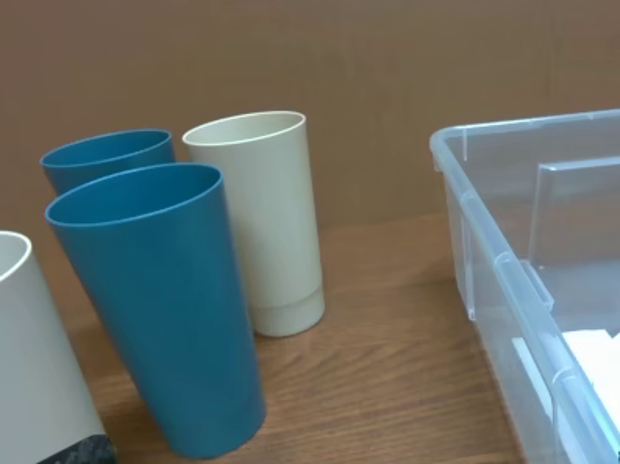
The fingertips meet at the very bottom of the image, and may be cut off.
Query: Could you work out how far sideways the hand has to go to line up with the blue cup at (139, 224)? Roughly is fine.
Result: In the left-right direction, the blue cup at (139, 224) is displaced from the claw by 4in left.
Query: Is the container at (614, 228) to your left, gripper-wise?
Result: No
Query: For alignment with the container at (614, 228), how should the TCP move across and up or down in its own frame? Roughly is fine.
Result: Aligning the claw with the container at (614, 228) in the gripper frame takes 9in right and 3in down.
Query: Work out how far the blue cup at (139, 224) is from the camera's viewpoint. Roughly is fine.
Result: In camera coordinates, the blue cup at (139, 224) has a depth of 9in.
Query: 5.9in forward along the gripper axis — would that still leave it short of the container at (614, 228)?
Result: Yes
